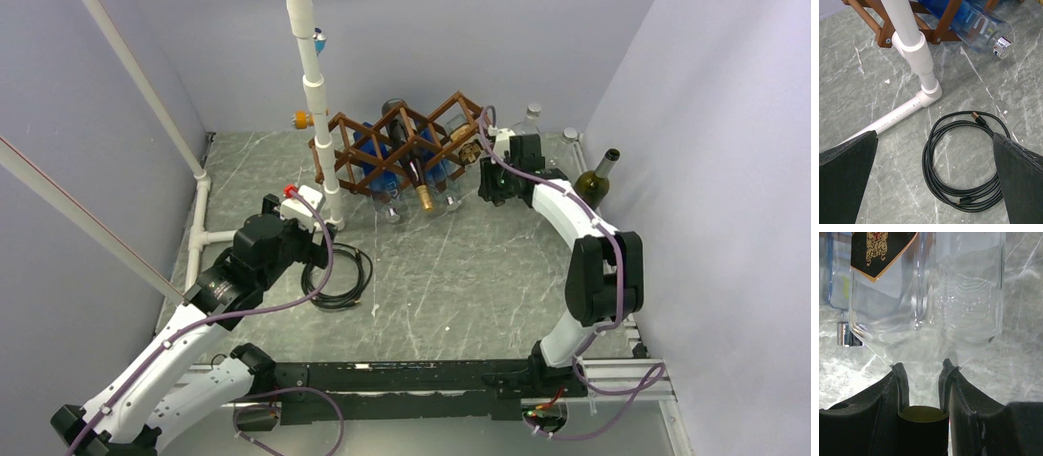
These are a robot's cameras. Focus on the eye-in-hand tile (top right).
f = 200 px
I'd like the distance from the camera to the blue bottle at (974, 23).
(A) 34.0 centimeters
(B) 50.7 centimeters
A

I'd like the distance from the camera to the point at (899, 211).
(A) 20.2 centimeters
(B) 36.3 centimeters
B

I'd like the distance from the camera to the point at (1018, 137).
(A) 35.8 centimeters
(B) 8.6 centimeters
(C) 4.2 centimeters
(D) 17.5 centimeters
A

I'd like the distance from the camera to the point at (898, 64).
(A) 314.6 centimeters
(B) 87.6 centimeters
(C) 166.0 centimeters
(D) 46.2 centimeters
D

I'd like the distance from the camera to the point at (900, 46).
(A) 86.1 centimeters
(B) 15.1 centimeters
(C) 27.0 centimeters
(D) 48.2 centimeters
C

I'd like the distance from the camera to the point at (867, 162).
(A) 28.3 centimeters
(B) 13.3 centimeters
B

